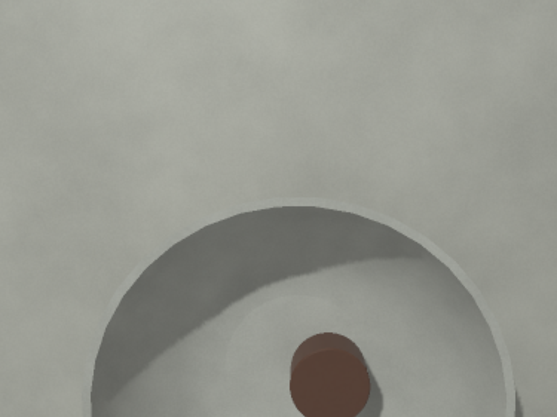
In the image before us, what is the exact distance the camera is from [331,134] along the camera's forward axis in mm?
249

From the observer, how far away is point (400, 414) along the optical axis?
9.90 inches

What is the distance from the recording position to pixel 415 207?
25.1 cm

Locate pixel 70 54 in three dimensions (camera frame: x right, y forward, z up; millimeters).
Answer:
(-81, 250, 60)

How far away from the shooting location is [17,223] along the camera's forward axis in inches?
10.16

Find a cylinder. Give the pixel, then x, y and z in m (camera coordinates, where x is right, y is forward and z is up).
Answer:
(329,379), at (0.019, 0.235, -0.064)

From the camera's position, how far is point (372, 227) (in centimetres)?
21.6

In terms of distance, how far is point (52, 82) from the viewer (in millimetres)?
251

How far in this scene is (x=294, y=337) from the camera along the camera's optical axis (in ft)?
0.836

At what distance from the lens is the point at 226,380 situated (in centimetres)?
25.8
